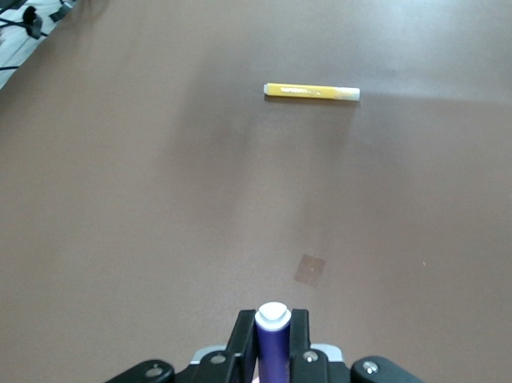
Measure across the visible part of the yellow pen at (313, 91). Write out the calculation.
Real size ≈ 13.4 cm
Opposite edges: (264, 89), (358, 94)
Apparent size = √((358 - 264)² + (94 - 89)²) = 94 px
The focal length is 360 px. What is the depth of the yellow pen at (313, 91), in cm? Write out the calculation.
Depth = focal length × real size / apparent size = 360 × 13.4 / 94 = 51.3 cm
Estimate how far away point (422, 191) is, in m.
0.412
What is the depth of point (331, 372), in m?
0.119
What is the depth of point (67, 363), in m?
0.305
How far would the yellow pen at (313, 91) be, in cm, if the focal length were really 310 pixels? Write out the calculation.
Depth = focal length × real size / apparent size = 310 × 13.4 / 94 = 44.2 cm
